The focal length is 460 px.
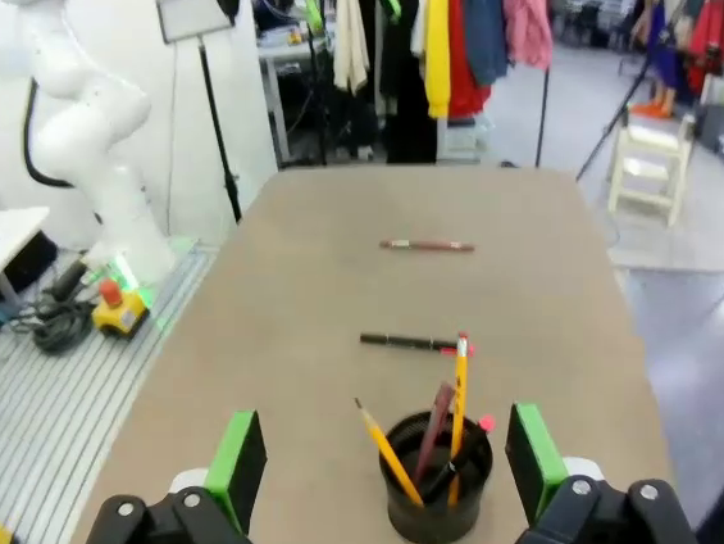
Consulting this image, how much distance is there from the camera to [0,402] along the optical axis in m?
0.669

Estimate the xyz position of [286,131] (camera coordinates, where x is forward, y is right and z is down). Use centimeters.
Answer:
(330.7, -56.0, -103.5)

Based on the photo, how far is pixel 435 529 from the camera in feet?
1.049

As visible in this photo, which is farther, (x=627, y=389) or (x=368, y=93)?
(x=368, y=93)

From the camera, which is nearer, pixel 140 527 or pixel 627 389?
pixel 140 527

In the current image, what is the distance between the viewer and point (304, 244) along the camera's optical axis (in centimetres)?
72.3

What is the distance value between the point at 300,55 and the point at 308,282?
264.7 cm

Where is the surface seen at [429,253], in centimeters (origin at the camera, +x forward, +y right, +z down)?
(67.3, 9.9, -2.7)

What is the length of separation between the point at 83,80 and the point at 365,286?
626 mm

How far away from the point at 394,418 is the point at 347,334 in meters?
0.135

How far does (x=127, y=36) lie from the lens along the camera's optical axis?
1.330 meters

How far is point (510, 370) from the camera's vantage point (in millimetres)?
492

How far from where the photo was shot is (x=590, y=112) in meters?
3.732

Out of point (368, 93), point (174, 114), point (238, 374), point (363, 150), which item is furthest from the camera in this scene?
point (363, 150)

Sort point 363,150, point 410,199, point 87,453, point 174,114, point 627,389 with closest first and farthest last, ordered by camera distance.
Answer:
point 627,389
point 87,453
point 410,199
point 174,114
point 363,150

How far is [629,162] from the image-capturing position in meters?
2.543

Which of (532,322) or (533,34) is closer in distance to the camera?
(532,322)

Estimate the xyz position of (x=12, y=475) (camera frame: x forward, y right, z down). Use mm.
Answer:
(551, -575, 322)

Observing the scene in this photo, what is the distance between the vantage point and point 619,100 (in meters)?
4.056

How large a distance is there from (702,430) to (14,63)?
10.318ft

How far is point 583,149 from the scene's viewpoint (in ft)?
10.125

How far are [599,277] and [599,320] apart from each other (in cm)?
8.7

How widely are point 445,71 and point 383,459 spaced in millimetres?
1610
